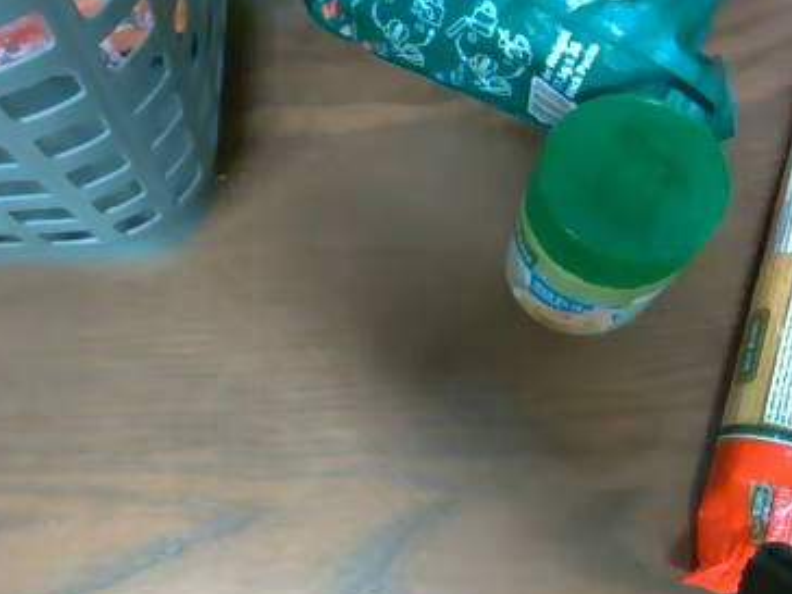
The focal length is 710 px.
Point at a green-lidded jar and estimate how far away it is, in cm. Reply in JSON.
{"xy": [629, 181], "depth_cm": 24.1}
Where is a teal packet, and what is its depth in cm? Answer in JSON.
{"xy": [538, 35], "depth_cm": 28.3}
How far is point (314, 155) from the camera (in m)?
0.347
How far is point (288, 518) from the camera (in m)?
0.296
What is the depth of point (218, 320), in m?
0.324
